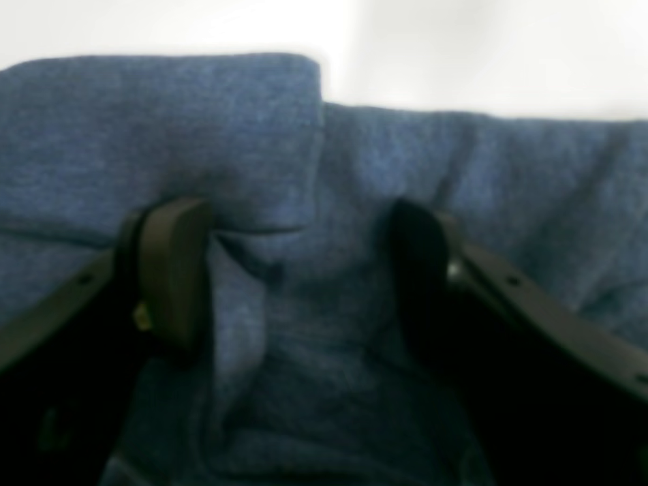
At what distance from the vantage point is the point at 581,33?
0.124 metres

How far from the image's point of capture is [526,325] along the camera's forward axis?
67 millimetres

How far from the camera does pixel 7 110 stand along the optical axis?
4.45 inches

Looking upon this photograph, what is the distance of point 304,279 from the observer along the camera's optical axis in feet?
0.356

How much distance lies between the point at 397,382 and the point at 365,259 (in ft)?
0.115

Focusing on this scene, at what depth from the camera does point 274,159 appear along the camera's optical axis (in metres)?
0.107

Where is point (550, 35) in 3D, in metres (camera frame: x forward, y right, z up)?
(0.125, 0.073, 0.067)

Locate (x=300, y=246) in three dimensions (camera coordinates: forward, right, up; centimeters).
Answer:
(10.8, -0.7, -0.1)

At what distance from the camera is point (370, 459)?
0.327ft

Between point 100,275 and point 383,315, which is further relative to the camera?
point 383,315

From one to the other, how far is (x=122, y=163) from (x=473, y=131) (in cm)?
10.3

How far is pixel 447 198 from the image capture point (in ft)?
0.343

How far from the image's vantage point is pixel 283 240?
0.107 metres

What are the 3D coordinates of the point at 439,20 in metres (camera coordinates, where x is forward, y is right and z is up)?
(0.129, 0.039, 0.075)

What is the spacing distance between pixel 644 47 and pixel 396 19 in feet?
0.254

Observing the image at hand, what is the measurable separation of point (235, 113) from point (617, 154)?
0.108 m

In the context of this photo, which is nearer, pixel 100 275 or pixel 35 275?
pixel 100 275

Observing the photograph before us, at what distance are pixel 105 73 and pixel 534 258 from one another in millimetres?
147

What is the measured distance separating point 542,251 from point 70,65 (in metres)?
0.160

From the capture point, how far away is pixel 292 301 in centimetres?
10.9
